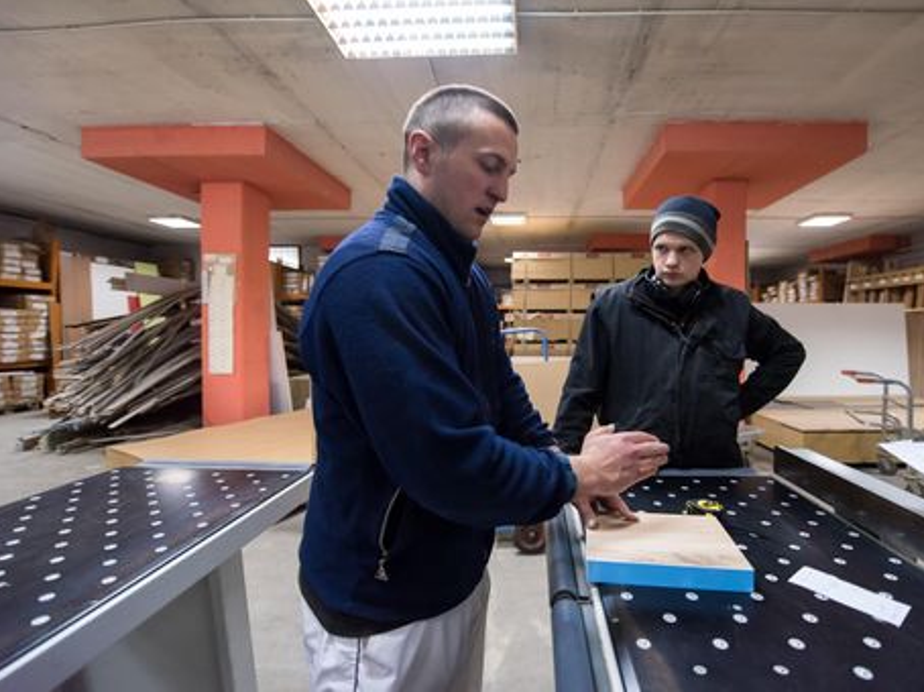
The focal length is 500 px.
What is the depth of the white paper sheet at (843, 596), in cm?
66.9
